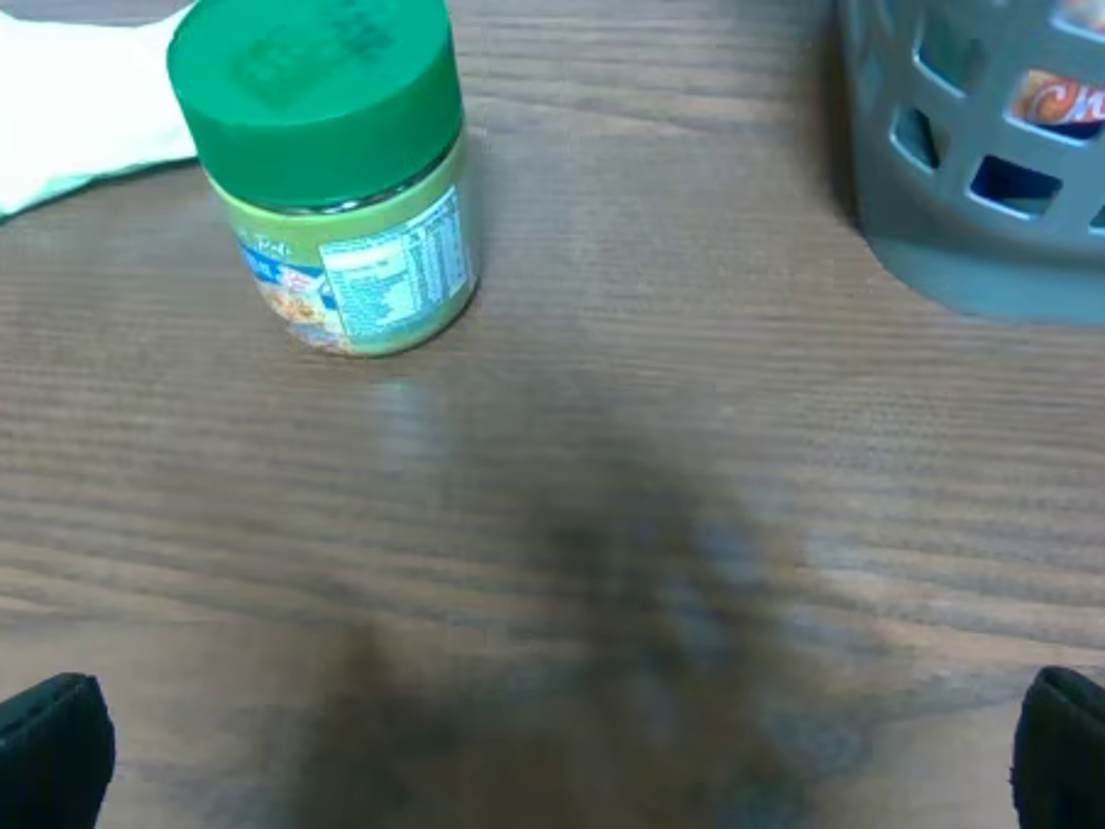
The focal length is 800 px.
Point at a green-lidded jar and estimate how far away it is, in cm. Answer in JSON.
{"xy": [316, 81], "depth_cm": 17.5}
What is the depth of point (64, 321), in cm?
25.2
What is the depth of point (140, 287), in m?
0.257
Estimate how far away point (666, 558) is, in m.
0.198
